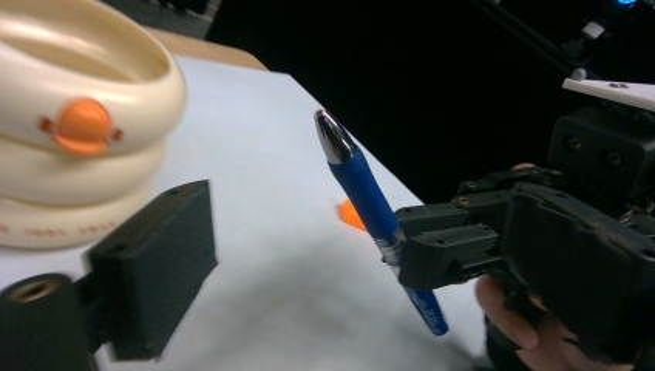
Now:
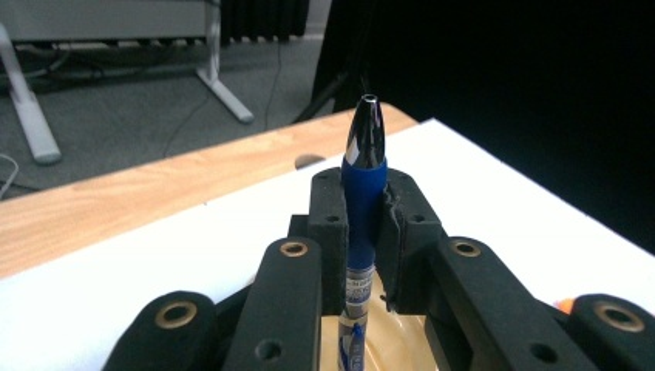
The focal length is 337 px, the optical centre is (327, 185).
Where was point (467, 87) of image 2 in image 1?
[339, 91]
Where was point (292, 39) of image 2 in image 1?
[190, 14]
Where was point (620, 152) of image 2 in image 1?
[438, 166]
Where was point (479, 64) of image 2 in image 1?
[352, 73]
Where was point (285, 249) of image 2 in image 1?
on the gripper
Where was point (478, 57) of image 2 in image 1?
[352, 67]
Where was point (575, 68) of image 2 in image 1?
[419, 93]
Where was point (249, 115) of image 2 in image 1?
hidden
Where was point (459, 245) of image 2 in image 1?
on the gripper
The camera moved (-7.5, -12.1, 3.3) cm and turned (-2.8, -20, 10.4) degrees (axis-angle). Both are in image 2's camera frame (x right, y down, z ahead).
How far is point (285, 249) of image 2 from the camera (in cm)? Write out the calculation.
Same point in image 1: it moves with the camera, so can't triangulate
Depth ~ 7.1 cm
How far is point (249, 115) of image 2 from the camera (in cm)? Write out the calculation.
Same point in image 1: hidden, so can't triangulate
Depth ~ 150.0 cm
